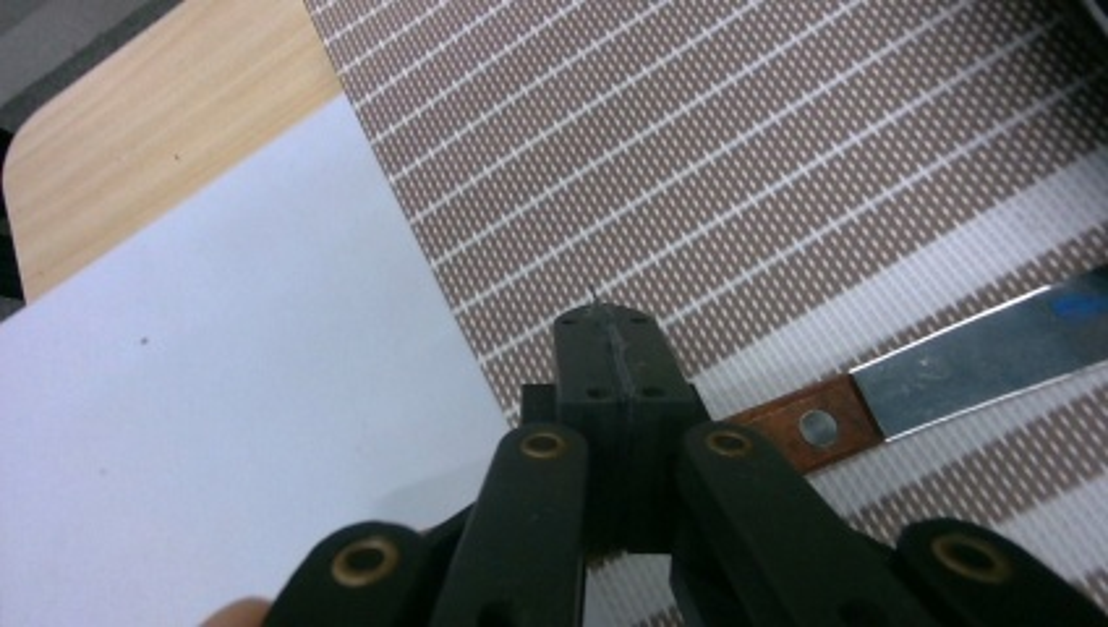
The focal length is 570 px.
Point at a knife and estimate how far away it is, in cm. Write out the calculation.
Position in the image: (1036, 338)
Edges: (917, 343), (947, 419)
Apparent size = sqrt((947 - 917)^2 + (419 - 343)^2) = 82 px
True size ≈ 1.4 cm
Depth = focal length * true size / apparent size = 570 * 1.4 / 82 = 9.7 cm
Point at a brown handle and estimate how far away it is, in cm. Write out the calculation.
Position in the image: (821, 411)
Edges: (792, 396), (819, 466)
Apparent size = sqrt((819 - 792)^2 + (466 - 396)^2) = 75 px
True size ≈ 1.3 cm
Depth = focal length * true size / apparent size = 570 * 1.3 / 75 = 9.9 cm
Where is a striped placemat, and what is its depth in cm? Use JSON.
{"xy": [806, 173], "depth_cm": 11.5}
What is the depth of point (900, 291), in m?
0.106
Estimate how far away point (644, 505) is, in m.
0.074
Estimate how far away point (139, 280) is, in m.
0.157
